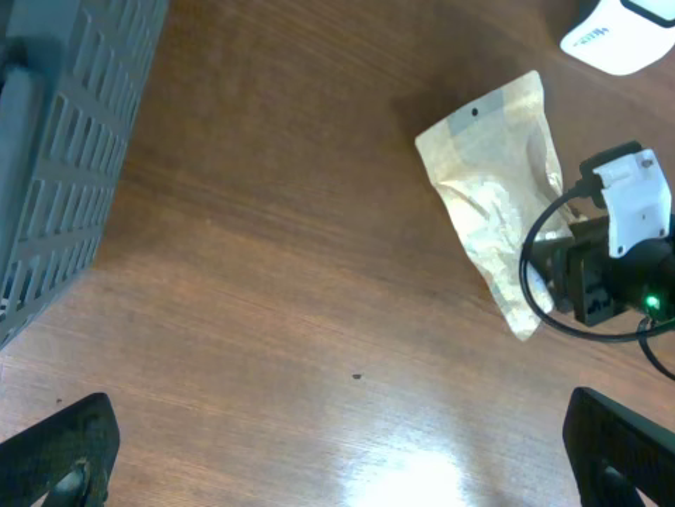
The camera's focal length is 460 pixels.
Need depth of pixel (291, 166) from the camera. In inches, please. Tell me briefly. Relative to the camera, pixel (291, 166) sits at a depth of 16.7 inches.
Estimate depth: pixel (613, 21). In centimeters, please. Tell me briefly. Measured from the camera, pixel (613, 21) is 41.0 centimeters away.
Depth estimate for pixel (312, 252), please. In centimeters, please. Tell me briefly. Along the camera's viewing axis, pixel (312, 252) is 43.3 centimeters out.
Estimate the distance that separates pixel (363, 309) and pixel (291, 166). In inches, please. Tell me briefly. distance from pixel (363, 309) to pixel (291, 166) is roughly 6.0 inches
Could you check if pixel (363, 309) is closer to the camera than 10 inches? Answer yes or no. No
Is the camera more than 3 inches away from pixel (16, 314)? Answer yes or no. Yes
